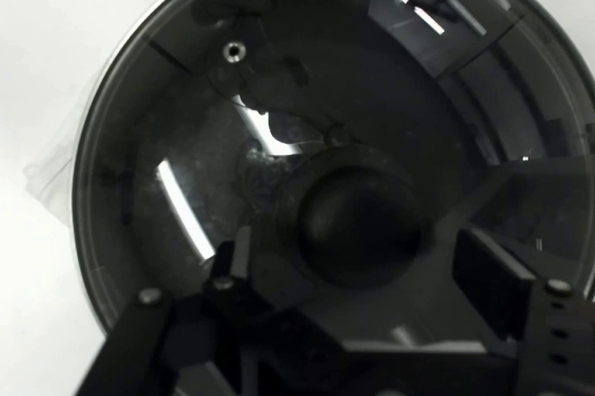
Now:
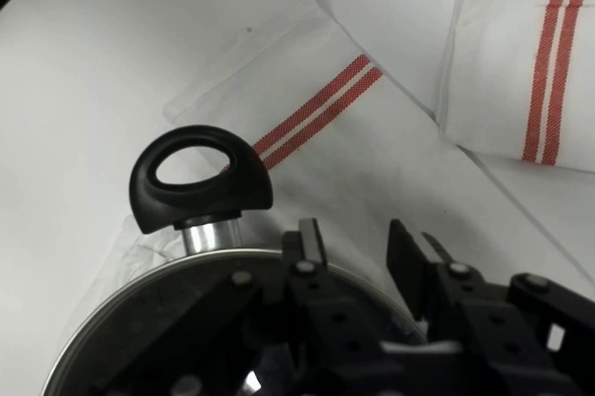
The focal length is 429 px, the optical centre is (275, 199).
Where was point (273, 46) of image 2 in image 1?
out of view
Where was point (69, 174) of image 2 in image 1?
out of view
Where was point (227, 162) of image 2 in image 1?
out of view
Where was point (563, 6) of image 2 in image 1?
out of view
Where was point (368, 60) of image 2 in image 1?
out of view
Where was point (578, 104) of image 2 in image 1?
out of view
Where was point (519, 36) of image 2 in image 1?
out of view
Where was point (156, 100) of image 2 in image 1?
out of view
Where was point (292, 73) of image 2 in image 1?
out of view
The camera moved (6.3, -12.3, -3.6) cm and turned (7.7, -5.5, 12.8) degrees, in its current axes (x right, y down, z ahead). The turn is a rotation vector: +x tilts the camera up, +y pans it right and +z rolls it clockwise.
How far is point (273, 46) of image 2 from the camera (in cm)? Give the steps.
In image 1: out of view, so can't triangulate
Depth ~ 35.6 cm
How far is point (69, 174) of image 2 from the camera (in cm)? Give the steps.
In image 1: out of view, so can't triangulate
Depth ~ 36.8 cm
